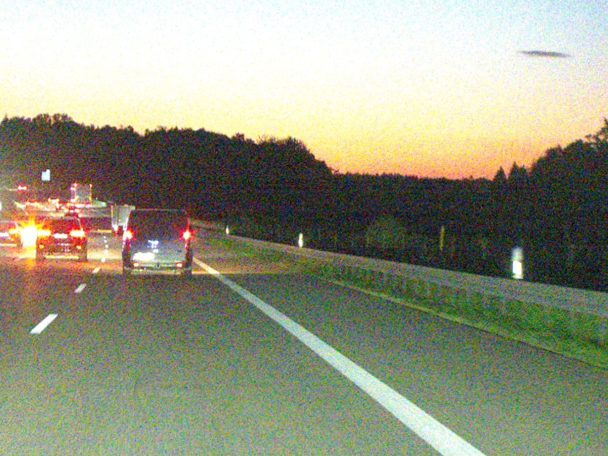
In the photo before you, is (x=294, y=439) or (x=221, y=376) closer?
(x=294, y=439)

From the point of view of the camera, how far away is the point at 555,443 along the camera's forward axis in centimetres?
1543

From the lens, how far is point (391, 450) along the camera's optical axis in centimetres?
1471

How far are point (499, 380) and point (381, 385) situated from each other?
1.72 meters

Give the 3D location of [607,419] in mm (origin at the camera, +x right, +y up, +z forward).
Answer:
(2506, -1571, 17395)

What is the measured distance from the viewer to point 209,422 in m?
16.5

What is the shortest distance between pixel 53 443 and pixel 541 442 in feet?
11.7

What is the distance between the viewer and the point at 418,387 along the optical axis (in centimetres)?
2054

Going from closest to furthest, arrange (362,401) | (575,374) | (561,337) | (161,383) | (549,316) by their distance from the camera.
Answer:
(362,401) < (161,383) < (575,374) < (561,337) < (549,316)

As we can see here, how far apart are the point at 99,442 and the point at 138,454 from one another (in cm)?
86

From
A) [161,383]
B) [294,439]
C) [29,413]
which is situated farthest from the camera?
[161,383]

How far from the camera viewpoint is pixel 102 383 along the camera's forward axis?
20452 mm

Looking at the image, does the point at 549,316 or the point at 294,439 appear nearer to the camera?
the point at 294,439

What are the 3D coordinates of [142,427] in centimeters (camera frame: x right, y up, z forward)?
(-124, -152, 1604)

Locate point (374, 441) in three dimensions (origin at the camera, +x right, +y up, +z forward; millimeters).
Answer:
(511, -1543, 15218)

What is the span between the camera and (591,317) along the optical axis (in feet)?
99.8

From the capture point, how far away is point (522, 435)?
15996 millimetres

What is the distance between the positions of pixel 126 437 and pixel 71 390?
426 cm

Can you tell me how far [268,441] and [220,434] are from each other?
26.3 inches

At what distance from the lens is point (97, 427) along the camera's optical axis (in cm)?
1595

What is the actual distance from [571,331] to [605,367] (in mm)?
7023

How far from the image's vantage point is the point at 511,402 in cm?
1886

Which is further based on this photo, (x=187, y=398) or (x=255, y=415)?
(x=187, y=398)
